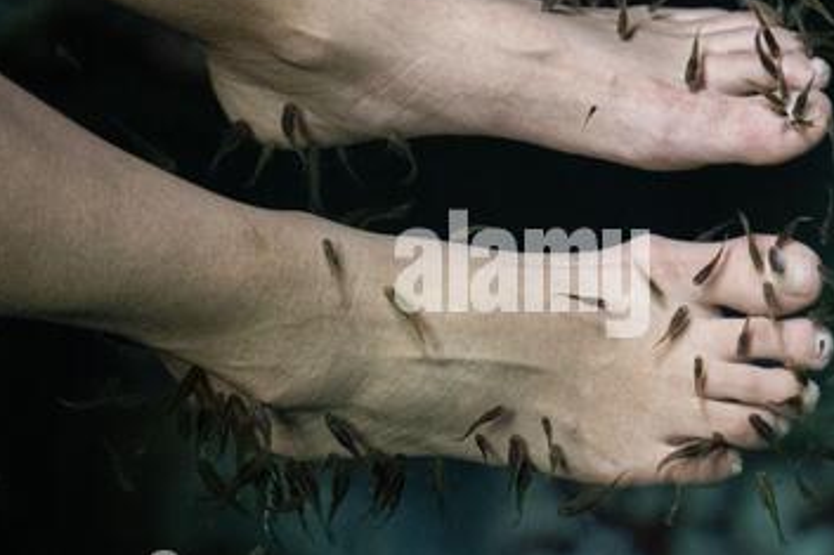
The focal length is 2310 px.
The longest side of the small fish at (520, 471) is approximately 2.8 cm.
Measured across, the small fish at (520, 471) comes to 0.7 cm.
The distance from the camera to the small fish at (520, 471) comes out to 78.1 cm.
